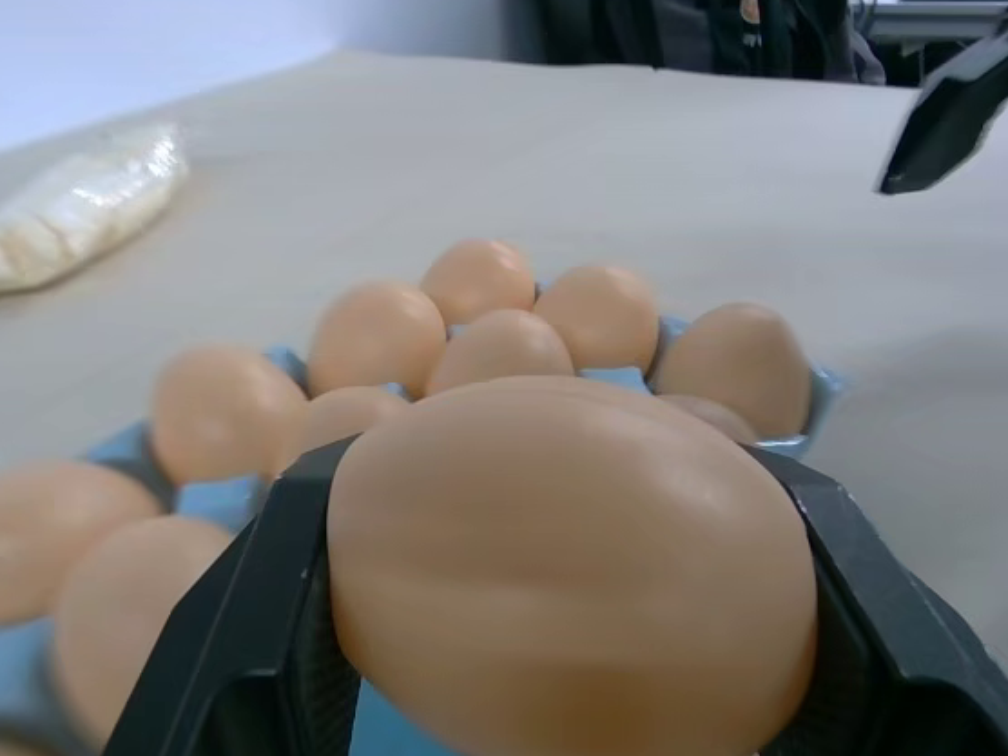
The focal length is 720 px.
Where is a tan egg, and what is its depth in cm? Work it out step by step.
Location: (571, 575)
Opposite edges: (332, 585), (814, 585)
Size in pixels = 814 − 332 = 482 px
Real size ≈ 4.5 cm
Depth = focal length × real size / size in pixels = 720 × 4.5 / 482 = 6.7 cm
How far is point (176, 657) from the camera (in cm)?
6.1
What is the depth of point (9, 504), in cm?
14.4
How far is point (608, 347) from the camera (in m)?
0.198
